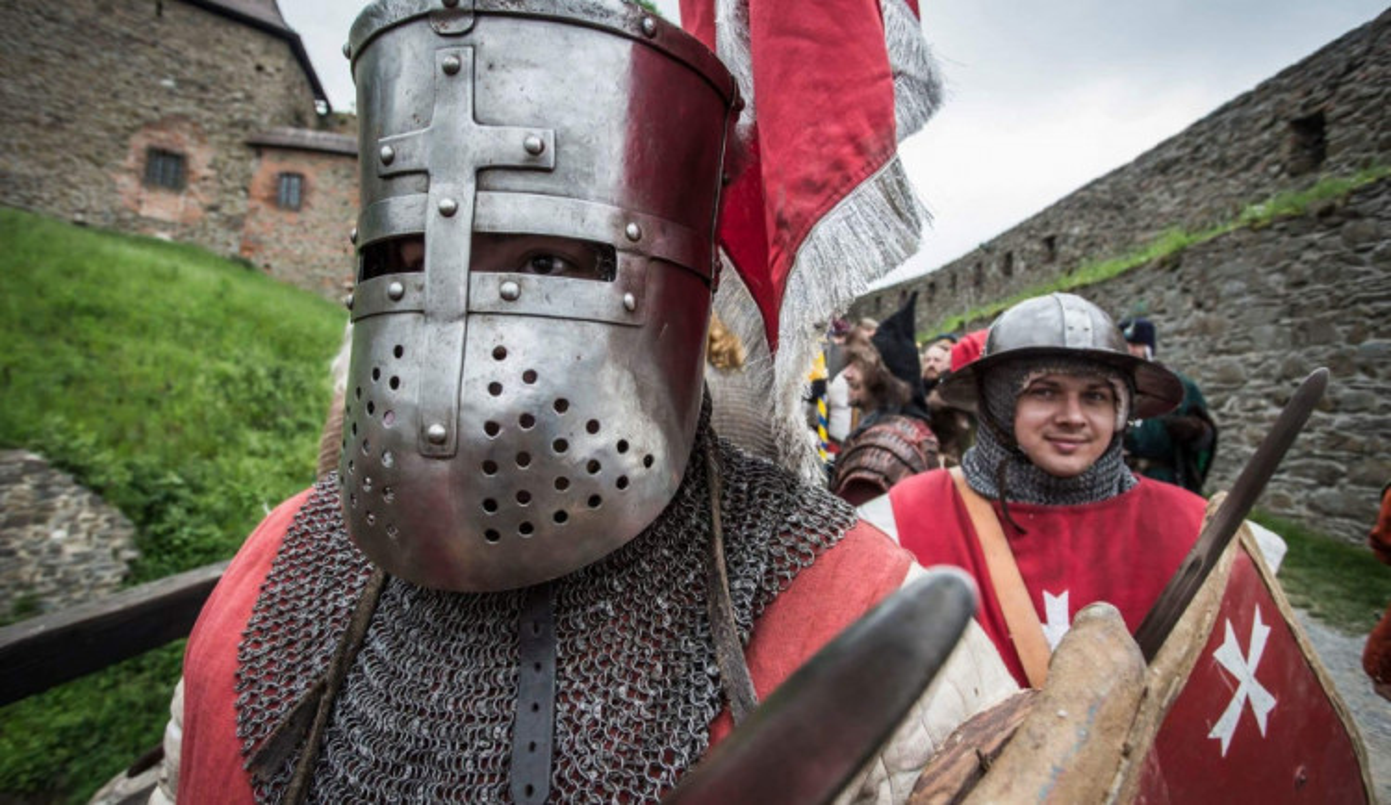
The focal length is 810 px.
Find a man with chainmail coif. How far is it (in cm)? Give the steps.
Pixel: (1050, 483)
Edges: (1028, 683), (1069, 293)
Apparent span = √((1069 − 1028)² + (683 − 293)²) = 392 px
Physical span ≈ 54.7 cm
Depth = focal length × physical span ÷ apparent span = 810 × 54.7 ÷ 392 = 113.0 cm
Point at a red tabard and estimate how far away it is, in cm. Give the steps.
Pixel: (1056, 551)
Edges: (900, 540), (1182, 555)
Apparent span = √((1182 − 900)² + (555 − 540)²) = 282 px
Physical span ≈ 38.8 cm
Depth = focal length × physical span ÷ apparent span = 810 × 38.8 ÷ 282 = 111.4 cm
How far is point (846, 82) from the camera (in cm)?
71.9
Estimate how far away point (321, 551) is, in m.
0.73
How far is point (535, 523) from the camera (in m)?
0.54
